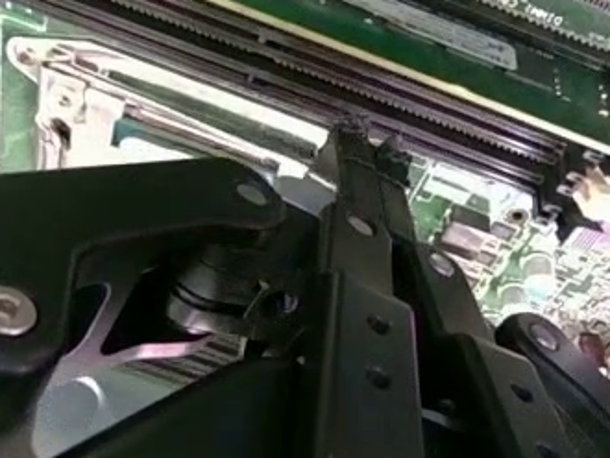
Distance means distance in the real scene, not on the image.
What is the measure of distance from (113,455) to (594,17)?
0.410 feet

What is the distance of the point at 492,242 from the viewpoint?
0.188 meters

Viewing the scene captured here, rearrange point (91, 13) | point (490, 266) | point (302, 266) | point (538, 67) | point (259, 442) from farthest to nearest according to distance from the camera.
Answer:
point (490, 266) → point (91, 13) → point (538, 67) → point (302, 266) → point (259, 442)

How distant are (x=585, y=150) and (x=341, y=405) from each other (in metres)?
0.104

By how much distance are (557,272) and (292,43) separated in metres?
0.094

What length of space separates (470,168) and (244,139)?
54 mm

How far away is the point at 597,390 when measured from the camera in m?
0.111

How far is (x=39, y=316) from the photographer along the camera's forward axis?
2.84 inches

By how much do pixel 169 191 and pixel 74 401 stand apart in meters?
0.170

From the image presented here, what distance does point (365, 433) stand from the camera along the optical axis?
0.072 metres

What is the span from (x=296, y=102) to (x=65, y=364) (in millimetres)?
93

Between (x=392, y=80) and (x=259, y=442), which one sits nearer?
(x=259, y=442)

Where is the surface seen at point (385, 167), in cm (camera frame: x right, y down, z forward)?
(1.8, -1.4, 16.2)

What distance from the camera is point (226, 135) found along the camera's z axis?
6.95 inches

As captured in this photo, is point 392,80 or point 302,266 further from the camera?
point 392,80

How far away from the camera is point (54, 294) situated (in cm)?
7.6

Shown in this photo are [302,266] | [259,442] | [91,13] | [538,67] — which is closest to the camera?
[259,442]

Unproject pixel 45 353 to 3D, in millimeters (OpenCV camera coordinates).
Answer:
(-25, 12, 70)

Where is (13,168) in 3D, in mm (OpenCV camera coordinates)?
(-81, -17, 203)

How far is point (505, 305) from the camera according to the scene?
0.195m

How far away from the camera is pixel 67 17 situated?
16.1cm

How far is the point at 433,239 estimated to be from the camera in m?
0.191

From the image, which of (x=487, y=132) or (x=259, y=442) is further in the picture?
(x=487, y=132)
